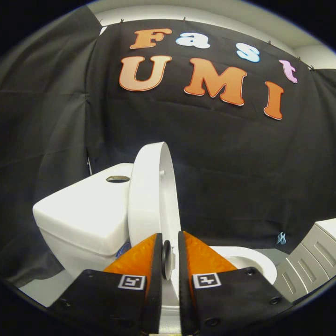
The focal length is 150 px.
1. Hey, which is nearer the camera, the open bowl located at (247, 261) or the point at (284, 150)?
The open bowl located at (247, 261).
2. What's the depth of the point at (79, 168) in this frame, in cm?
About 85.2 cm.
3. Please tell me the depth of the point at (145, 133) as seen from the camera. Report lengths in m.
About 0.931 m.
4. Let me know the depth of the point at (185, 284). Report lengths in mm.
About 59 mm.
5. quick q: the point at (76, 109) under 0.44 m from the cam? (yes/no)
No.
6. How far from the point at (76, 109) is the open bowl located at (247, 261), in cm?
About 129.9 cm.
